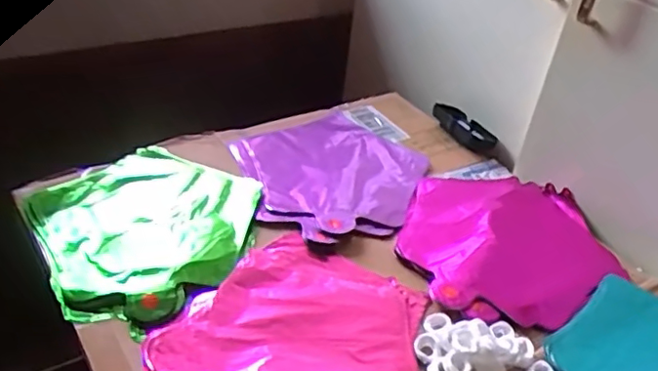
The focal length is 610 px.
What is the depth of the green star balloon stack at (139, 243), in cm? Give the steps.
Opposite edges: (15, 194), (261, 194)
True size ≈ 26.6 cm
Apparent size = 261 − 15 = 246 px
Distance from the camera = focal length × true size ÷ apparent size = 610 × 26.6 ÷ 246 = 66.0 cm
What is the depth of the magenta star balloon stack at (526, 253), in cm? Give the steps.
Opposite edges: (400, 229), (628, 277)
True size ≈ 26.7 cm
Apparent size = √((628 − 400)² + (277 − 229)²) = 233 px
Distance from the camera = focal length × true size ÷ apparent size = 610 × 26.7 ÷ 233 = 69.9 cm
